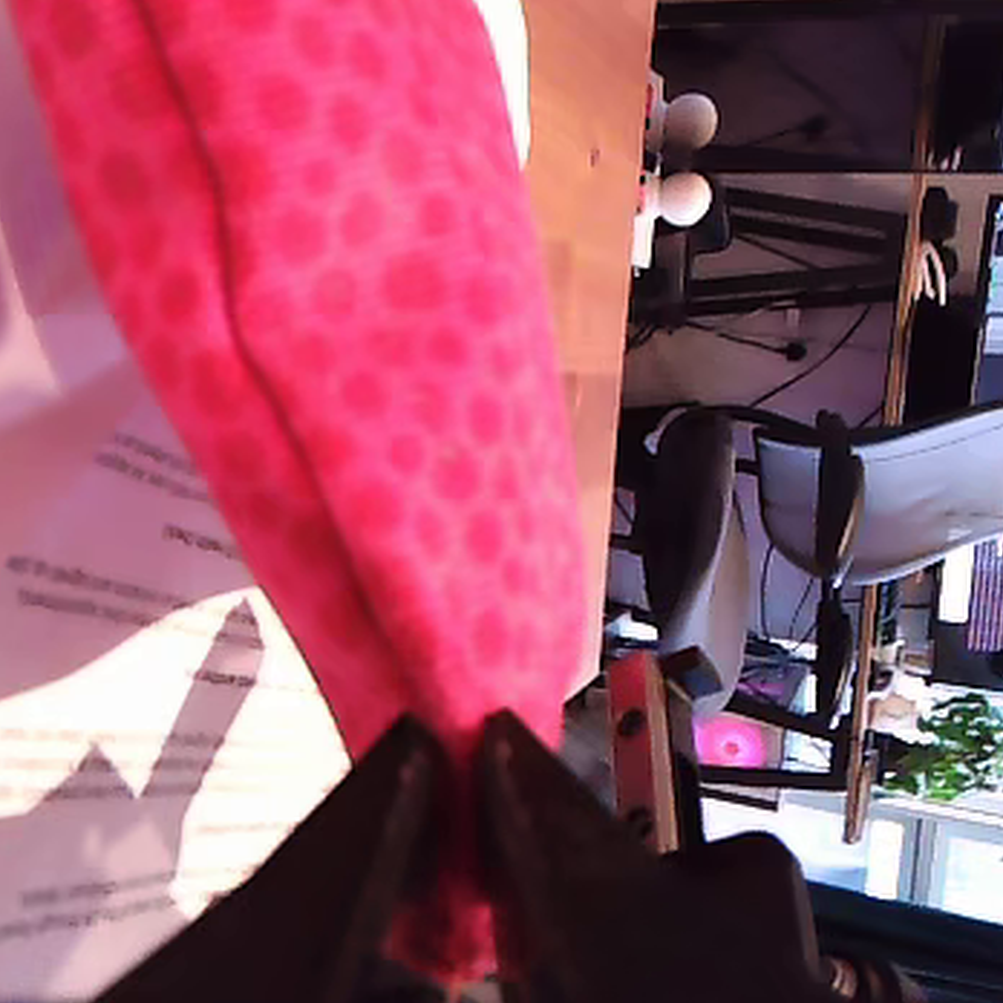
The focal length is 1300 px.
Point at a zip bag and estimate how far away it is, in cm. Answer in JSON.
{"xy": [309, 223], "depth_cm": 12.5}
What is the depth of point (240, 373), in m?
0.126
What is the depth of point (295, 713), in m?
0.297
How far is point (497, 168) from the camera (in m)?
0.139
